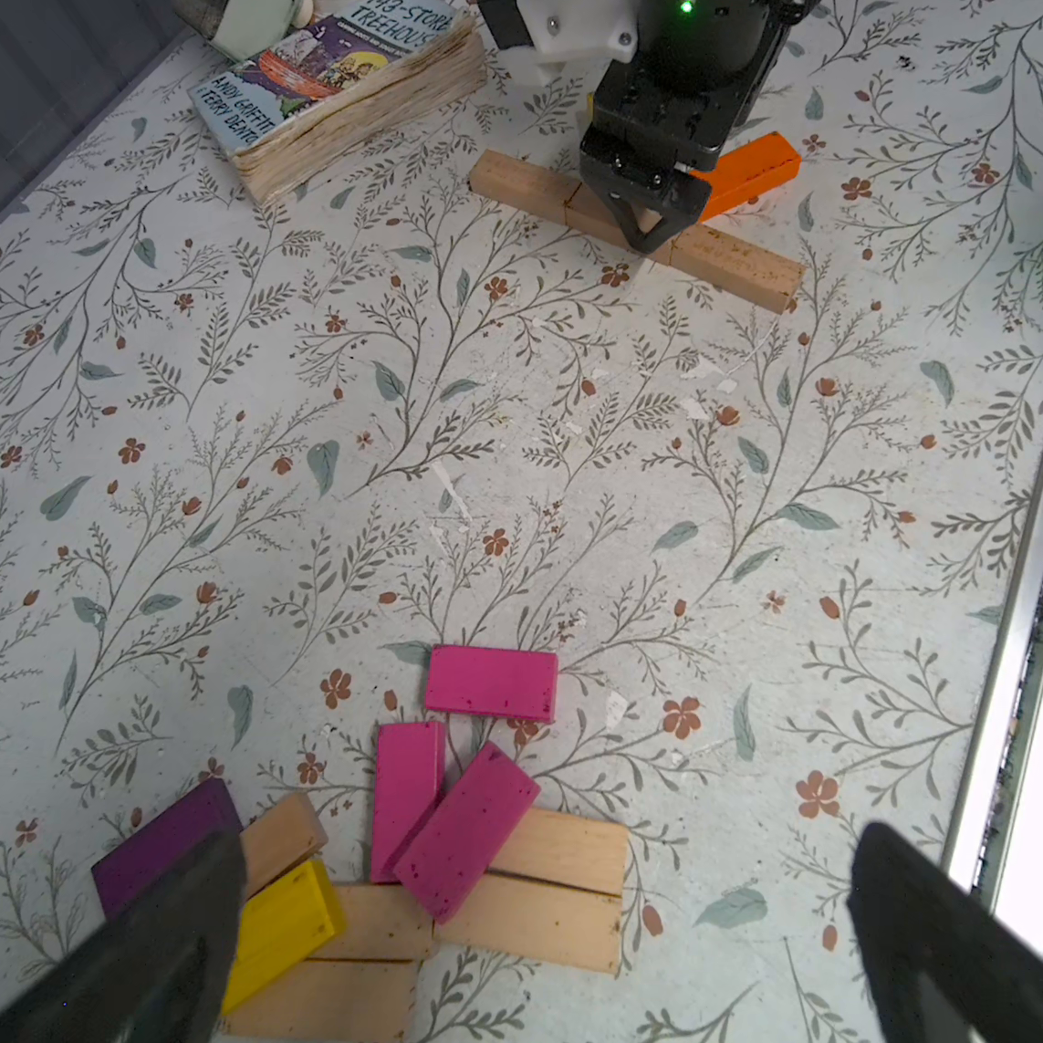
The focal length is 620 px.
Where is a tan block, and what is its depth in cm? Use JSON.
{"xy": [338, 1002], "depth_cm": 24.2}
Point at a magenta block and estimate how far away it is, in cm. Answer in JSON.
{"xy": [454, 846], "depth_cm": 24.5}
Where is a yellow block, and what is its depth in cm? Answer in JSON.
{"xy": [290, 918], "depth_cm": 24.3}
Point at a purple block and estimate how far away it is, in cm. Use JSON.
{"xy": [138, 861], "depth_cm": 27.1}
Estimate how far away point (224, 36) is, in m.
0.46
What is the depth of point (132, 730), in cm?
30.8
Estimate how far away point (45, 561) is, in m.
0.35
